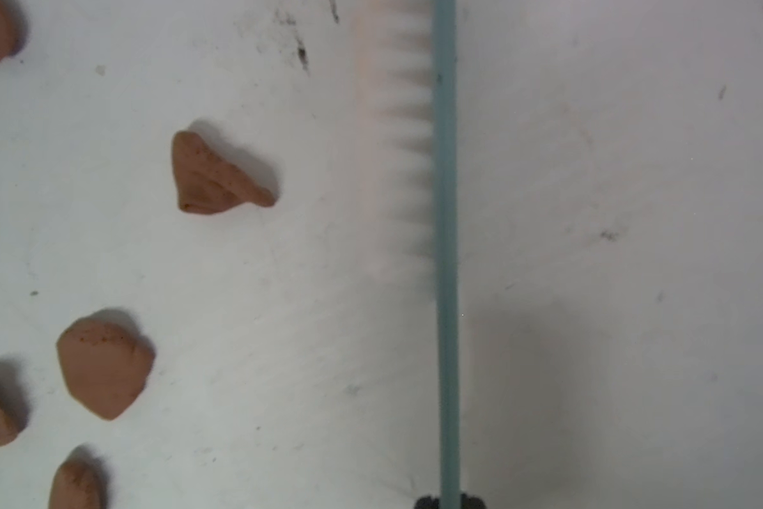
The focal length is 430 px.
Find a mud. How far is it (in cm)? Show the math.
Location: (104, 365)
Opposite edges: (64, 332), (140, 392)
Apparent size = sqrt((140 - 64)**2 + (392 - 332)**2) = 97 px
True size ~ 2.6 cm
Depth = focal length * true size / apparent size = 430 * 2.6 / 97 = 11.5 cm
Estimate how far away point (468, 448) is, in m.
0.11
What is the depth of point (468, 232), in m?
0.10
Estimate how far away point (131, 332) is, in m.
0.12
